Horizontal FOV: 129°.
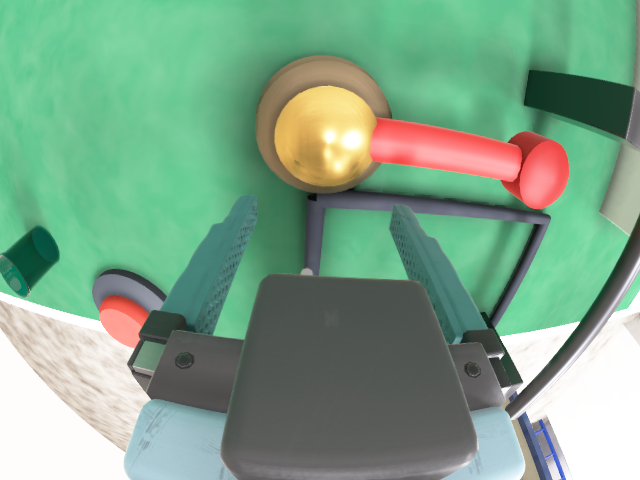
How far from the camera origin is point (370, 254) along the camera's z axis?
0.30 m

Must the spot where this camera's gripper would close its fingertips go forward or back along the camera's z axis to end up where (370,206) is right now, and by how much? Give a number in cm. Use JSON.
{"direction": "forward", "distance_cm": 8.5}

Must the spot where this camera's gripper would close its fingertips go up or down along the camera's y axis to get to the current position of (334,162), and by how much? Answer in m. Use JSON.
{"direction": "up", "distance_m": 0.026}

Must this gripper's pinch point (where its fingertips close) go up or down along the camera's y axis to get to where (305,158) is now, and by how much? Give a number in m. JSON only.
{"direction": "up", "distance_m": 0.028}

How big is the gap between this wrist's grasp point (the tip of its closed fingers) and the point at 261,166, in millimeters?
110

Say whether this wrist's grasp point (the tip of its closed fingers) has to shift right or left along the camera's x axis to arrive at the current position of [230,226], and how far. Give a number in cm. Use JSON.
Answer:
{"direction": "left", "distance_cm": 4.4}

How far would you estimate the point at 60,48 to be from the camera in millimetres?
158

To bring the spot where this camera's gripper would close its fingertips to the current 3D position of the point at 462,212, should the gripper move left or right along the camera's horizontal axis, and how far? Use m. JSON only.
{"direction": "right", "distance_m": 0.138}

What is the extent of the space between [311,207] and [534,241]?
0.28m

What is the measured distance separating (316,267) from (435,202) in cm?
13.5

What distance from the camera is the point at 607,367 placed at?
221.4 centimetres

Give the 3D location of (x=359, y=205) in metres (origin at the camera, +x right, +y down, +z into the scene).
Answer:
(0.035, -0.031, 0.252)

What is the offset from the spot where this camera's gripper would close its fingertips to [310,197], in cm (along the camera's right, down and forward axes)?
(-1.2, -2.2, 8.8)

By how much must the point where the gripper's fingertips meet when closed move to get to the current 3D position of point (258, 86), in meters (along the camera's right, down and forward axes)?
(-0.054, -0.112, 0.042)

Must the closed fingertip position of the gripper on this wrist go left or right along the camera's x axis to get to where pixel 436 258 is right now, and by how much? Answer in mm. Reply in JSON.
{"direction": "right", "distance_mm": 47}

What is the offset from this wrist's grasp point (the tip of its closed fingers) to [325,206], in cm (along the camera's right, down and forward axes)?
(0.2, -1.3, 8.5)

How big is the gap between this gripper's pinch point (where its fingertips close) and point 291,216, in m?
0.11

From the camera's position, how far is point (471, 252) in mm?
305

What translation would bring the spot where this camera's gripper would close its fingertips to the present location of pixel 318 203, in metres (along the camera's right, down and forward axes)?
(-0.004, -0.015, 0.082)
